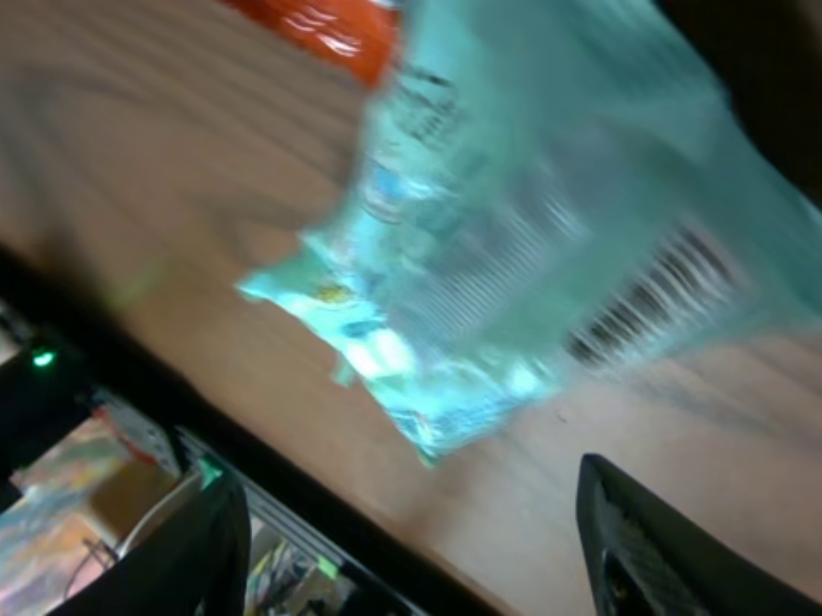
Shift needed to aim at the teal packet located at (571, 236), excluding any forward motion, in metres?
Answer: Right by 0.024 m, up by 0.048 m
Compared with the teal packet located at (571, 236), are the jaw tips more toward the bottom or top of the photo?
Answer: Bottom
